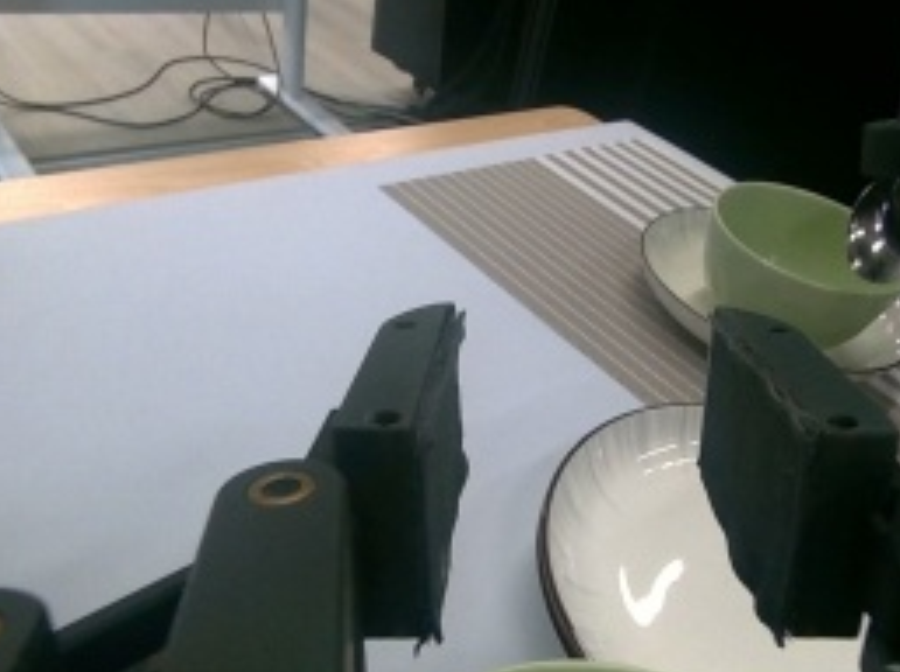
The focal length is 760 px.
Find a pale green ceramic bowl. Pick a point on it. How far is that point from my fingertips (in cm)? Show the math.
Where the fingertips would meet: pixel (602, 394), depth: about 11.2 cm
Pale green ceramic bowl: pixel (779, 274), depth: about 40.2 cm
Forward = object depth - fingertip depth = 40.2 - 11.2 = 29.0 cm
Right of the fingertips: about 12.0 cm
Down from the fingertips: about -5.8 cm
Straight-line distance = sqrt(forward^2 + right^2 + down^2) = sqrt(29.0^2 + 12.0^2 + (-5.8)^2) = 31.9 cm
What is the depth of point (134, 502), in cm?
29.2
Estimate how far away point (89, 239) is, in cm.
41.1
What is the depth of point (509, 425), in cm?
37.1
